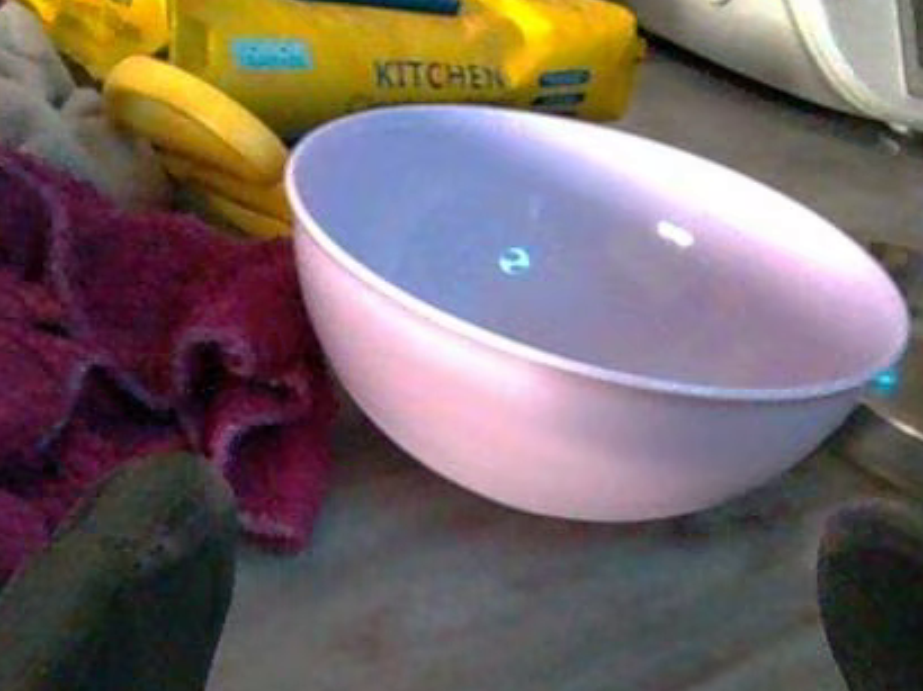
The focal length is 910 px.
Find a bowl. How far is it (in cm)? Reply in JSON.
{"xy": [590, 307], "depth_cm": 25.7}
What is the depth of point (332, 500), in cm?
20.2
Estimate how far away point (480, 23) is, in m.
0.370
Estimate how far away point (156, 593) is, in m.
0.075
